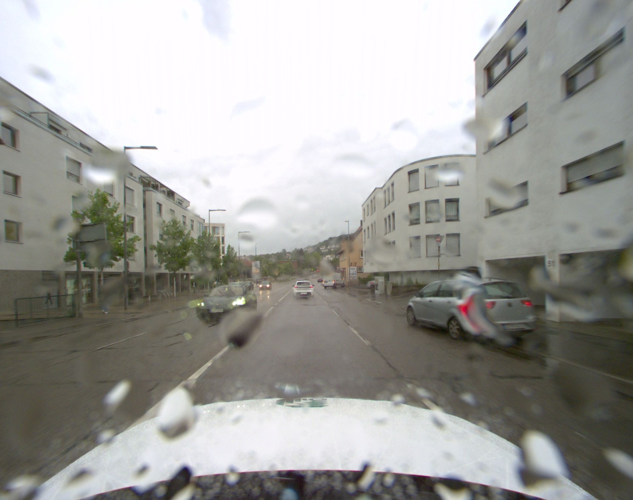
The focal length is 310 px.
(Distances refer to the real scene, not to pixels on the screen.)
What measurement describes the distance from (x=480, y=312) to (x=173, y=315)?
13.0 m

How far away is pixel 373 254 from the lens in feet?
125

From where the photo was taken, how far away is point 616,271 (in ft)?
34.8

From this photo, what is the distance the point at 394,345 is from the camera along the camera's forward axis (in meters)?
7.15

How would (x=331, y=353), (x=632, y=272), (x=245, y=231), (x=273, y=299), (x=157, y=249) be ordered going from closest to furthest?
(x=331, y=353) < (x=632, y=272) < (x=273, y=299) < (x=157, y=249) < (x=245, y=231)

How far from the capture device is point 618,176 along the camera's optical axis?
28.9 feet

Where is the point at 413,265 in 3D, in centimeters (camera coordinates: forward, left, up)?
(2753, -818, -141)

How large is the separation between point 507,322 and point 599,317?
5719 mm

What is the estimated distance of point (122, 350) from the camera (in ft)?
23.1

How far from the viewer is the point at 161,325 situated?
11311 millimetres

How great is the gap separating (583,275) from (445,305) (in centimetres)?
551

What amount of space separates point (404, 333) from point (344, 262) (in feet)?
175

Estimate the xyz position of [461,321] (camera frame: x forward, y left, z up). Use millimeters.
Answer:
(7797, -3525, -1739)

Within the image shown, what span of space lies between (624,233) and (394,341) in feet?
21.4

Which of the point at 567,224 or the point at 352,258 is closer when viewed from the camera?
the point at 567,224

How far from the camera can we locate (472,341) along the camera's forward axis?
749 centimetres

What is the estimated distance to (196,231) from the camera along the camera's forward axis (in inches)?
2161

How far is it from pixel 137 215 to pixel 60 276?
13.4 m

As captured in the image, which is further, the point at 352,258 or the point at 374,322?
the point at 352,258

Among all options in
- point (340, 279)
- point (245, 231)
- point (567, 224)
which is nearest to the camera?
point (567, 224)

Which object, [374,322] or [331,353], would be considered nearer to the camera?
[331,353]

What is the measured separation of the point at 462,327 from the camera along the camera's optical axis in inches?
307

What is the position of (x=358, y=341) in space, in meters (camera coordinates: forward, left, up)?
(7.47, -1.00, -2.19)
